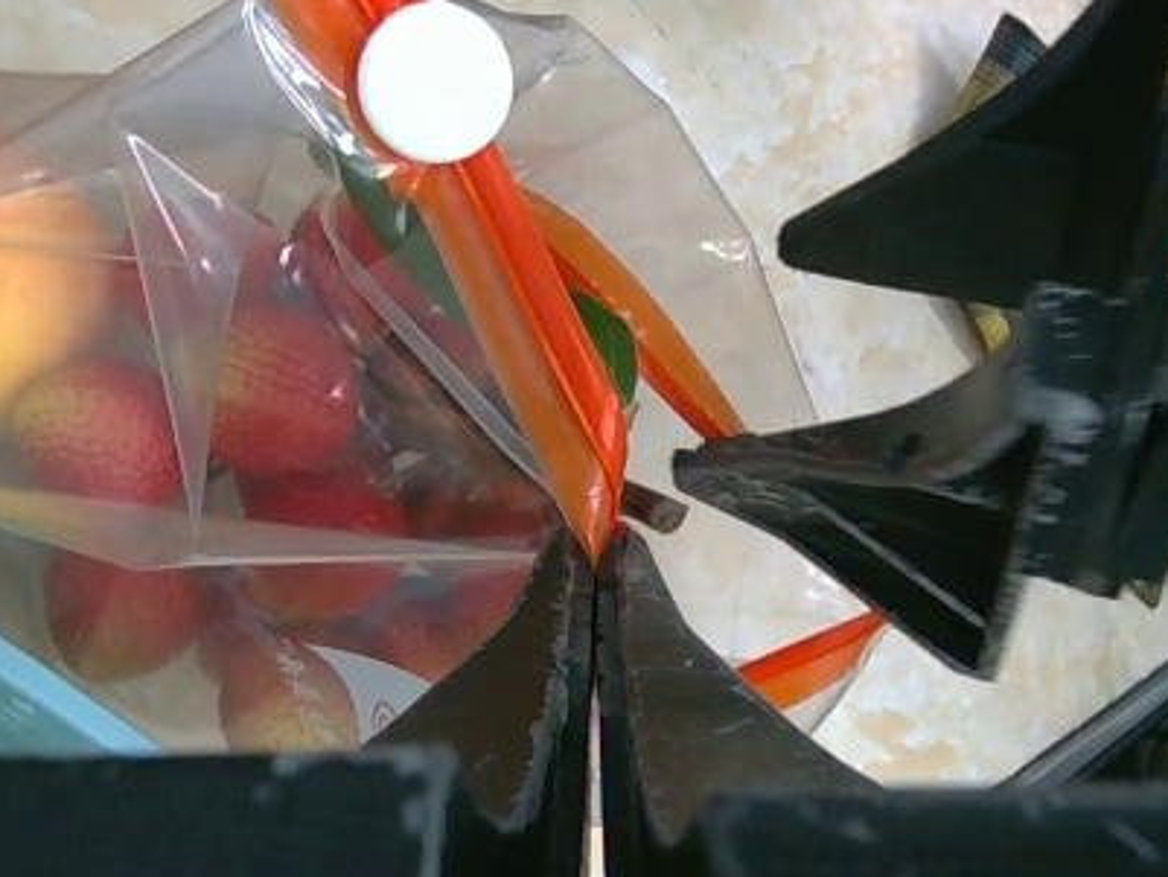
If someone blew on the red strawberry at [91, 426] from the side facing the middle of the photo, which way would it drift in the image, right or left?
left
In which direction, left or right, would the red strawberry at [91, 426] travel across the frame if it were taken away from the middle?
left
